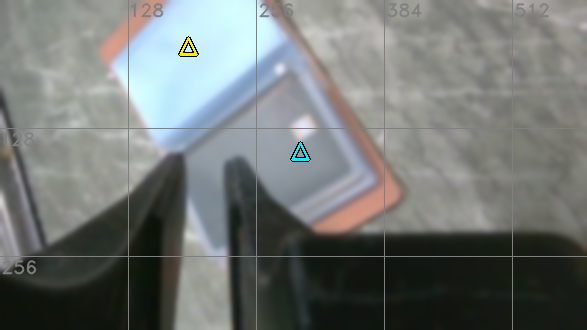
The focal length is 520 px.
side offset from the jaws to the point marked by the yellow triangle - left: 1.6 cm
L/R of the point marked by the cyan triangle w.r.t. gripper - right
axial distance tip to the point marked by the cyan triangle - 5.1 cm
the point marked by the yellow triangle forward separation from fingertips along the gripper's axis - 11.1 cm
